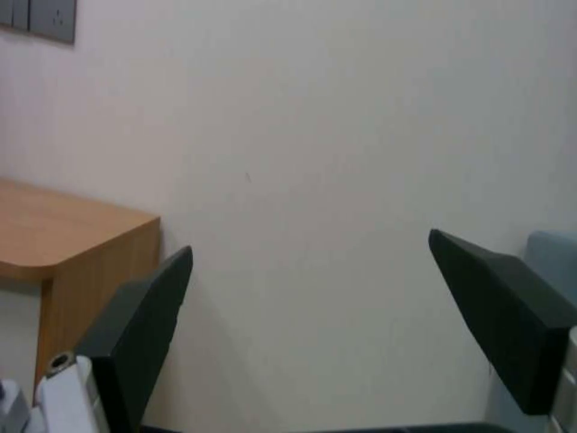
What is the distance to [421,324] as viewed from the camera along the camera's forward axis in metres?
0.712

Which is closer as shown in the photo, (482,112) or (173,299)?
(173,299)

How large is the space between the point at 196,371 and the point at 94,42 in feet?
1.968

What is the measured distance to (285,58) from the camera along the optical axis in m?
0.621

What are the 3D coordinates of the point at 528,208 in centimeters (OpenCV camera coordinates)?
(56.4, -1.7, 68.0)

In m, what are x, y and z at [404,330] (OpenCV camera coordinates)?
(0.281, 0.207, 0.714)

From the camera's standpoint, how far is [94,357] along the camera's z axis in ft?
0.244

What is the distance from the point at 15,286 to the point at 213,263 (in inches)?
14.83

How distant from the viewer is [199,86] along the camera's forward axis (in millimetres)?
624

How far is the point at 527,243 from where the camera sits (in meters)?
0.654

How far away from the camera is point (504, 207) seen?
2.226ft

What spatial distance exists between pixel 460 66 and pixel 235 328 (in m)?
0.679

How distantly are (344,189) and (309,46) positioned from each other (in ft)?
0.804

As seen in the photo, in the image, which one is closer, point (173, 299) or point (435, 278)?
point (173, 299)

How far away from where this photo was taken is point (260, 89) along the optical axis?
628 mm

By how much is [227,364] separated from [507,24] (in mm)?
859

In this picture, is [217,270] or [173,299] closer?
[173,299]

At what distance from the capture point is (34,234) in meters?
0.400

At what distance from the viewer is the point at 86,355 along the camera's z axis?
0.075 m

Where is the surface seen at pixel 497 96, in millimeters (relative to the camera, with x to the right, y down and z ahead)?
(466, -204, 645)

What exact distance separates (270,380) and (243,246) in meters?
0.264
